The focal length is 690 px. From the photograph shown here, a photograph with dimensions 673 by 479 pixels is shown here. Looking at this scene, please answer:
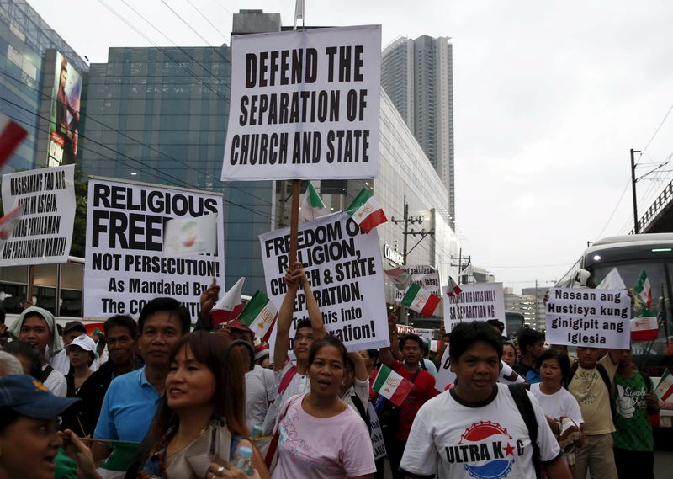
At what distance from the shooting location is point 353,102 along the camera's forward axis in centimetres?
570

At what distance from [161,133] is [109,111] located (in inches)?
217

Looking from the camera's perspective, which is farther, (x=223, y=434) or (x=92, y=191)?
(x=92, y=191)

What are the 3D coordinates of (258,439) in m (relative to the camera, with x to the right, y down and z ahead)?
(-0.47, 1.21, 4.14)

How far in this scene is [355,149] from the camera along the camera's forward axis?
5.59 meters

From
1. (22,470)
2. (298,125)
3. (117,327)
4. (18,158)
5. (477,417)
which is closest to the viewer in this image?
(22,470)

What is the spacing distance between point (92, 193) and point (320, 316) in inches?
110

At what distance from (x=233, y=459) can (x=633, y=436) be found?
5421 mm

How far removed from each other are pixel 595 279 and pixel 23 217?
10.3m

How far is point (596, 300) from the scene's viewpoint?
7.75 m

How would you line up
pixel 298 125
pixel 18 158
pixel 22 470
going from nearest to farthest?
1. pixel 22 470
2. pixel 298 125
3. pixel 18 158

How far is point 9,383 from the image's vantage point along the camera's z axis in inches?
87.7

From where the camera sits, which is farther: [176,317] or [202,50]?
[202,50]

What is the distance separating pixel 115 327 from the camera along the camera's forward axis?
15.1ft

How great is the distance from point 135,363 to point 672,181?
2941 cm

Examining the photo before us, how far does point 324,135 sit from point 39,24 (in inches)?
2354

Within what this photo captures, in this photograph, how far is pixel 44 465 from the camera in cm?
220

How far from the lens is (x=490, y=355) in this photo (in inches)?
136

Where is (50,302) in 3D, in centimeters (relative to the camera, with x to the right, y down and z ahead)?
(-610, 135, 1464)

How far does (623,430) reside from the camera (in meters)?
6.70

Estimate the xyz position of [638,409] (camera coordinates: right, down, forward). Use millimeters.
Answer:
(2948, 1656, 6680)

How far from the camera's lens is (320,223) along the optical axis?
598cm

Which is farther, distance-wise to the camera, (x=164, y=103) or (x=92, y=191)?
(x=164, y=103)
